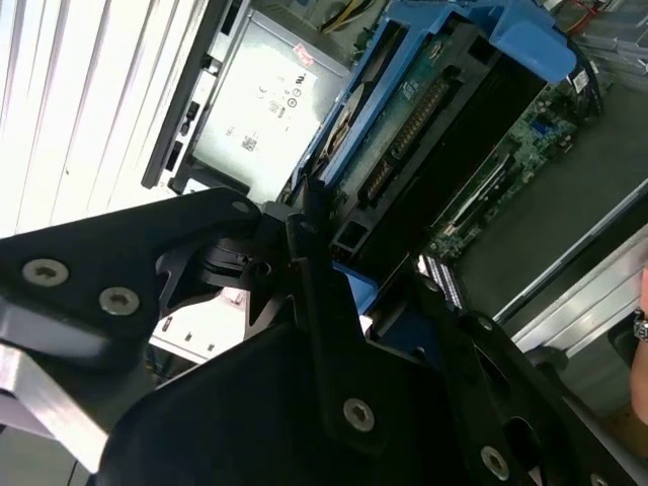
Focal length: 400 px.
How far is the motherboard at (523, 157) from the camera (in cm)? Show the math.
Physical size ≈ 22.6 cm
Endpoints: (439, 257), (571, 101)
Size in the image = √((571 − 439)² + (257 − 101)²) = 204 px
Distance = focal length × physical size / size in the image = 400 × 22.6 / 204 = 44.3 cm
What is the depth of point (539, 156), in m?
0.448
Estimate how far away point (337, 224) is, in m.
0.124
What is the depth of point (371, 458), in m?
0.061
